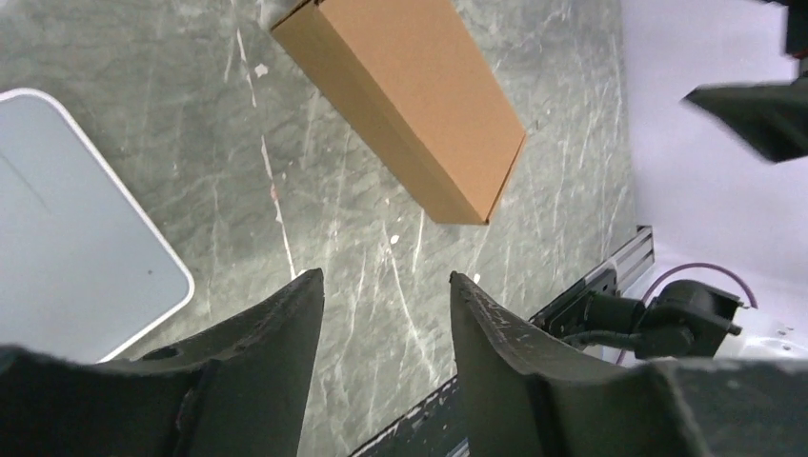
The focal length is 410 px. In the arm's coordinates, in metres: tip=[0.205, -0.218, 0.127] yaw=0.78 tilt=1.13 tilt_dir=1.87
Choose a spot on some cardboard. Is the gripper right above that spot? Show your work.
Cardboard: pixel (388, 54)
Spot straight below the gripper: (250, 267)
Gap right in the image ≈ 0.050 m
Gap up in the image ≈ 0.119 m
Image right, in the arm's axes = (cos(yaw), sin(yaw)) = (cos(0.78), sin(0.78)) = (0.711, 0.703)
Image up, in the arm's axes = (-sin(yaw), cos(yaw)) = (-0.703, 0.711)
Move = gap right × image right + gap up × image up = 0.050 × (0.711, 0.703) + 0.119 × (-0.703, 0.711) = (-0.048, 0.120) m
Target = tip + move = (0.205, -0.218) + (-0.048, 0.120) = (0.157, -0.098) m
Length of the move = √((-0.048)² + 0.120²) = 0.129 m
Lined up (within 0.02 m)? 0.129 ≥ 0.02, so no
